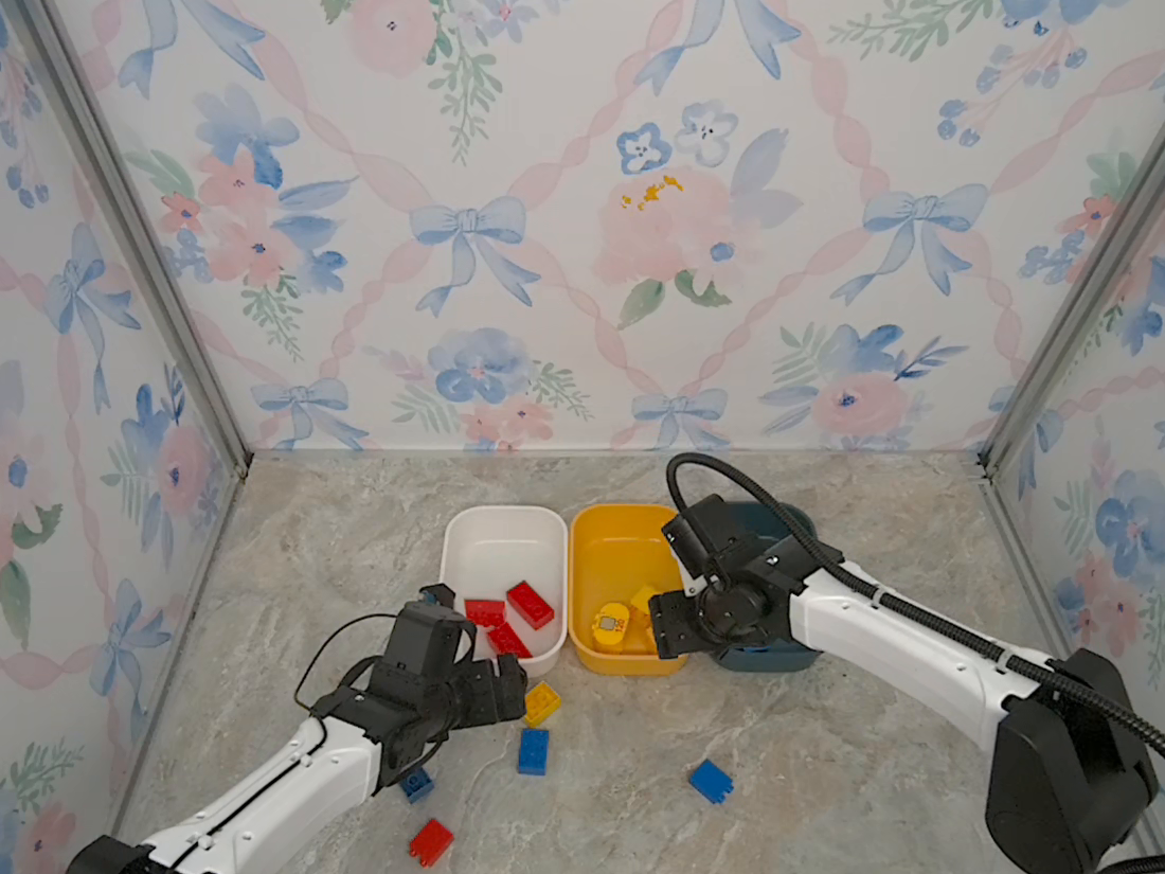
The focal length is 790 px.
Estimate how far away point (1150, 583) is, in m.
0.94
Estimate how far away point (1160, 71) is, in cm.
84.3
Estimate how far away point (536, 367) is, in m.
1.15
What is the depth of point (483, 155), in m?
0.92
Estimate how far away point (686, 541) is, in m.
0.72
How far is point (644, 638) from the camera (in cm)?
100.1
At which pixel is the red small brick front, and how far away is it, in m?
(434, 838), 0.879 m
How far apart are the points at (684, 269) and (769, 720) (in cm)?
58.2
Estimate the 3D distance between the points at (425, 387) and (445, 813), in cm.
60.7
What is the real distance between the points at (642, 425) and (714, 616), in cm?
55.3
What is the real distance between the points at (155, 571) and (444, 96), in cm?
70.4
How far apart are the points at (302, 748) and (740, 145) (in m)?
0.80
